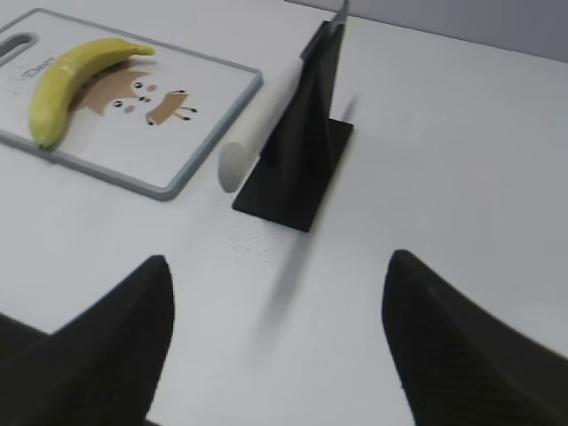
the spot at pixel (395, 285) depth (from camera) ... 4.4 inches.
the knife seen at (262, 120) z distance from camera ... 11.3 inches.
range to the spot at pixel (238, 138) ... 10.6 inches.
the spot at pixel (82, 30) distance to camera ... 23.5 inches.
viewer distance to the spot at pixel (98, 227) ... 15.9 inches.
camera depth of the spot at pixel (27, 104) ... 19.8 inches.
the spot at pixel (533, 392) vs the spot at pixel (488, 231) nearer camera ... The spot at pixel (533, 392).
